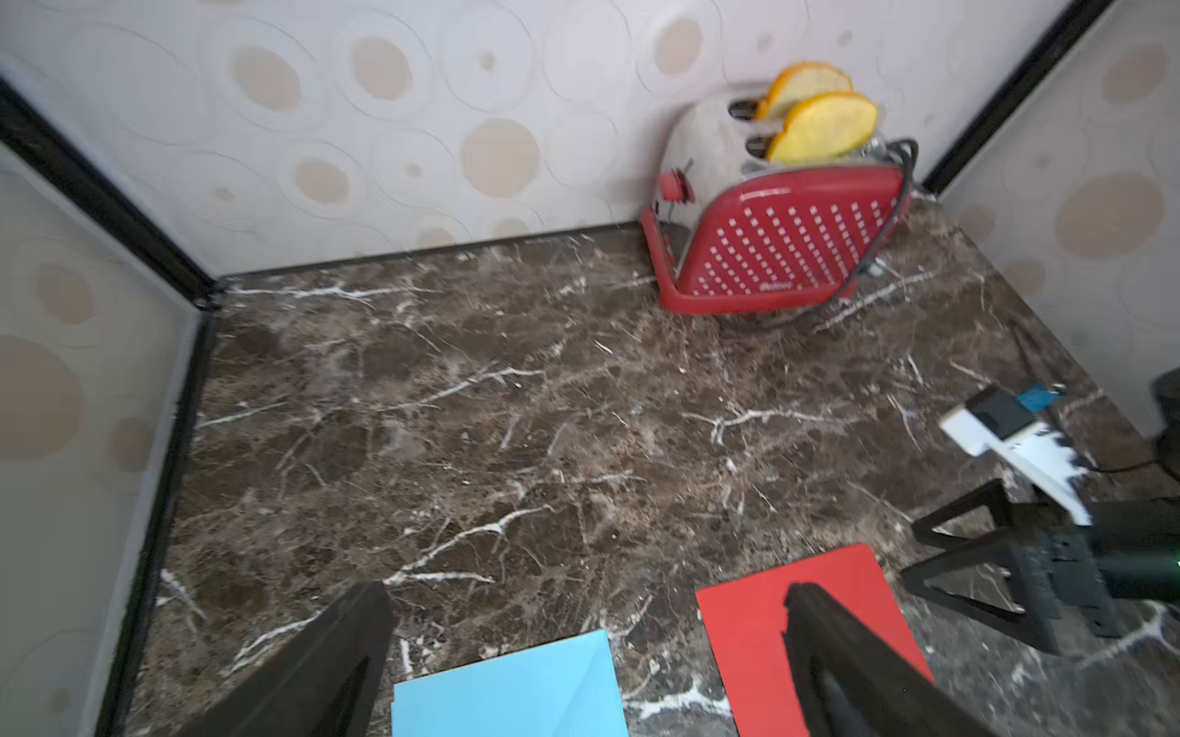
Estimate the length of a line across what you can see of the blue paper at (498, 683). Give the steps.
True size ≈ 18.7 cm
Opposite edges: (401, 683), (616, 683)
Apparent size = 616 − 401 = 215 px
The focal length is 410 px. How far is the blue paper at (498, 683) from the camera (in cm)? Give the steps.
Depth = focal length × true size / apparent size = 410 × 18.7 / 215 = 35.7 cm
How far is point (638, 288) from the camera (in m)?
0.57
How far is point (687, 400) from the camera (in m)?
0.49
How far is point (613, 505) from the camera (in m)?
0.43
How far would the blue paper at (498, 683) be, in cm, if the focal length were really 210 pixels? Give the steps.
Depth = focal length × true size / apparent size = 210 × 18.7 / 215 = 18.3 cm
